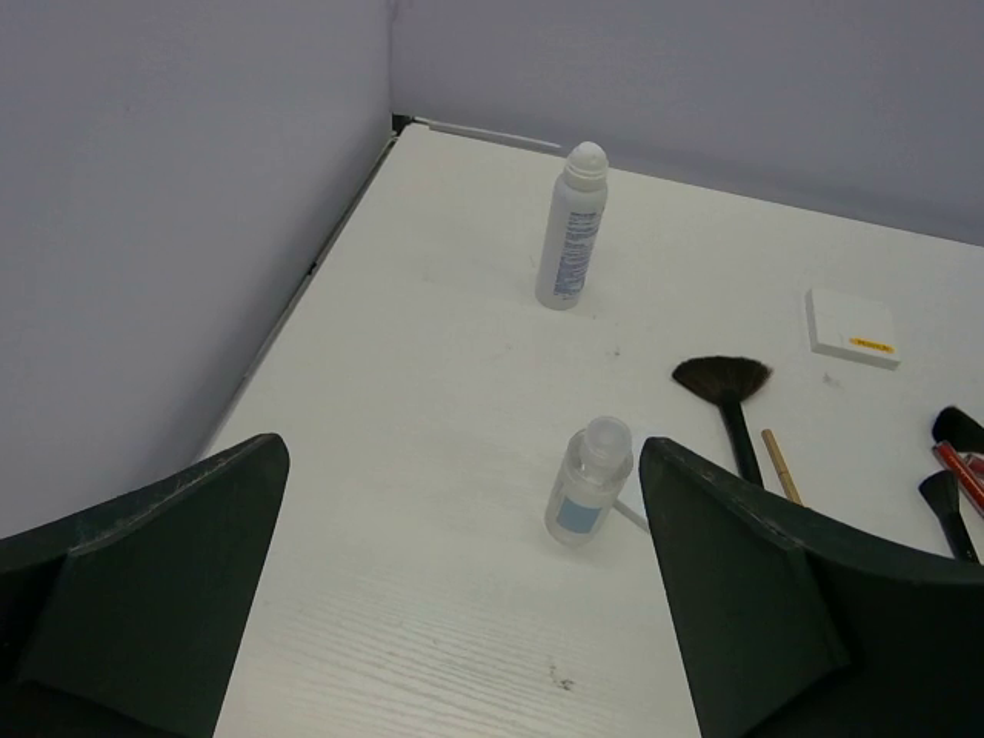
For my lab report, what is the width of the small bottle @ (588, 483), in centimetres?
~3.6 centimetres.
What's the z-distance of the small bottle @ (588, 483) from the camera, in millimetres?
~355 millimetres.
